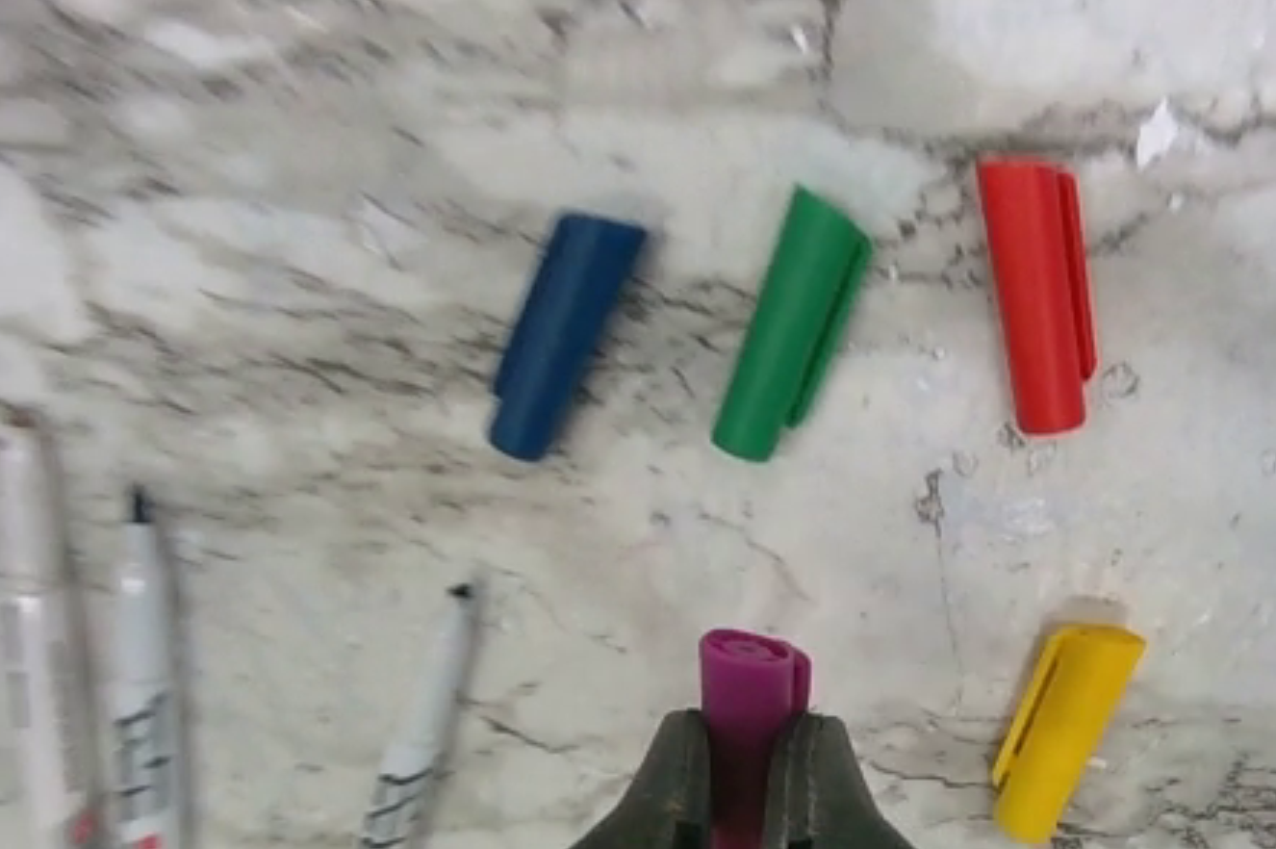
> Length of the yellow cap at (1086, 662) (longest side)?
Approximately 4.0 centimetres
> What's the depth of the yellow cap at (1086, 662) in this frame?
Approximately 19.0 centimetres
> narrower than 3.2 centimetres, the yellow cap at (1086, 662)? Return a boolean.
True
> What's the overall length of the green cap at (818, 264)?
Approximately 4.0 centimetres
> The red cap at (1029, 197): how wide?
Approximately 1.5 centimetres
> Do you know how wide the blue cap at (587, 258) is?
Approximately 1.2 centimetres
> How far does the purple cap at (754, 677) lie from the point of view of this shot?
Approximately 13.7 centimetres
